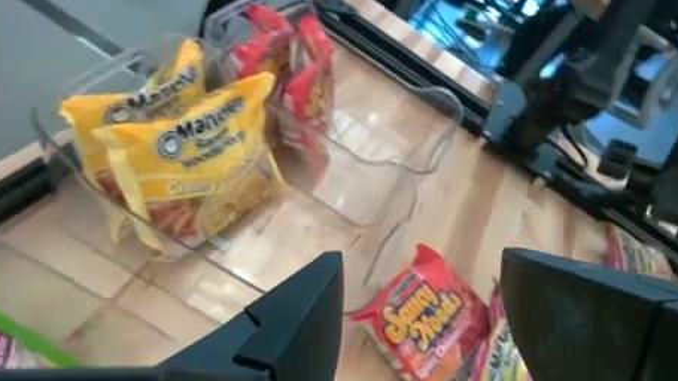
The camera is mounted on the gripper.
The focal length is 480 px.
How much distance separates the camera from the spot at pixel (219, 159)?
Somewhere near 15.5 inches.
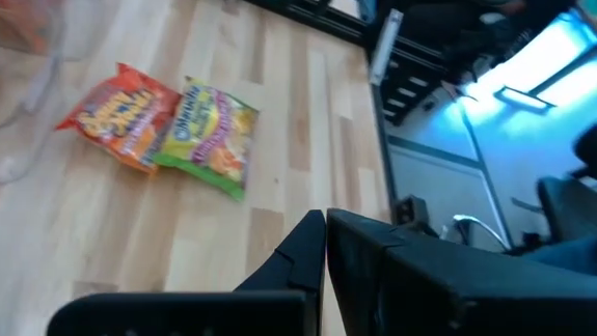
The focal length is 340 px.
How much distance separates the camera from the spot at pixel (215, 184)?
Somewhere near 16.5 inches.
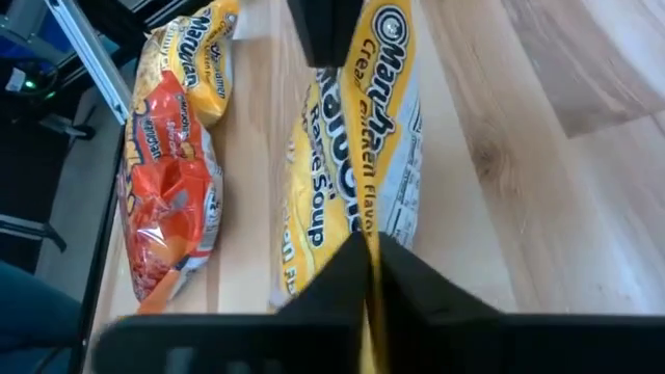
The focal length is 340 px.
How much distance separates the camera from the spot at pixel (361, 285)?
Somewhere near 2.7 inches.
